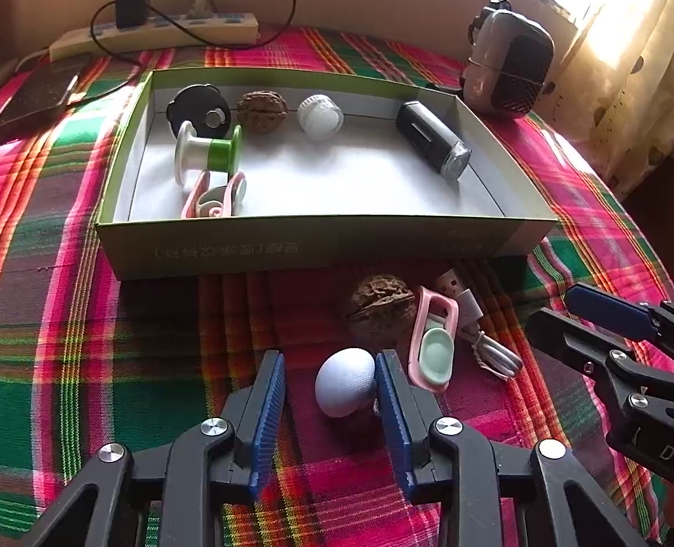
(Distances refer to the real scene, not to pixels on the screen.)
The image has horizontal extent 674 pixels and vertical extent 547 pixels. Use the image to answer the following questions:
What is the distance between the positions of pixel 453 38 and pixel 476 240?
530 millimetres

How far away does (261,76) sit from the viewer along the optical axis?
0.209 metres

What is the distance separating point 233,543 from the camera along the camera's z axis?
87 mm

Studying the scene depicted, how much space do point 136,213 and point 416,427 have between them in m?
0.156

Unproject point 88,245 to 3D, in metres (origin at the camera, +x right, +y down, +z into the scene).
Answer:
(-0.121, -0.014, 0.137)

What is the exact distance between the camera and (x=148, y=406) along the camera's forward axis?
10.7 centimetres

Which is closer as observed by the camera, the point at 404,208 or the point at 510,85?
the point at 404,208

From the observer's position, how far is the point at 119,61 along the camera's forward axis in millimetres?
265

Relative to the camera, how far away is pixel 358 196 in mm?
198

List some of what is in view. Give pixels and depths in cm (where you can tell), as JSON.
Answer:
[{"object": "open cardboard box", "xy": [329, 240], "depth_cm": 14.5}, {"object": "white USB cable", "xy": [478, 333]}, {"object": "walnut", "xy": [382, 306], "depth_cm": 13.1}, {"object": "black cylinder", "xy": [434, 139], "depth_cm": 22.3}]

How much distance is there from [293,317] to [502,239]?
124mm

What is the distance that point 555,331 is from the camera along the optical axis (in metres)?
0.128

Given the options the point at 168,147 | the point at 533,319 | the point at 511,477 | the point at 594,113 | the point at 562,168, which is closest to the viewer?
the point at 511,477

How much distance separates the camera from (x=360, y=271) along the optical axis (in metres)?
0.166

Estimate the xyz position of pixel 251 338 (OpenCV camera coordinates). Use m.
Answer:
(-0.034, 0.026, 0.133)

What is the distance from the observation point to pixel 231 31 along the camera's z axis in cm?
31.0

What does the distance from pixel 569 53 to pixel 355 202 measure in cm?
77.3

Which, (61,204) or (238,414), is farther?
(61,204)
